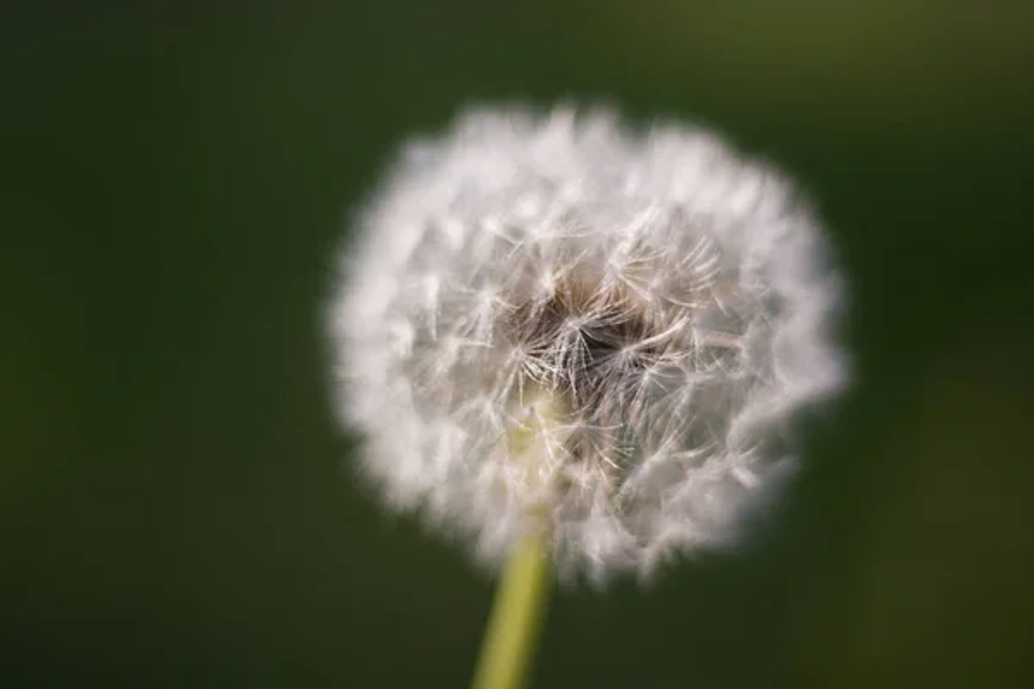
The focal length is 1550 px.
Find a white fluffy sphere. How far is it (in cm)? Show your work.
Position in the image: (583, 333)
Opposite edges: (331, 326), (834, 347)
Span in the image = sqrt((834 - 331)^2 + (347 - 326)^2) = 503 px
True span ≈ 4.4 cm
Distance = focal length * true span / span in the image = 1550 * 4.4 / 503 = 13.6 cm
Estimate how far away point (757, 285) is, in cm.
13.7
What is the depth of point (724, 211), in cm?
13.8
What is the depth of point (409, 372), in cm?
13.9
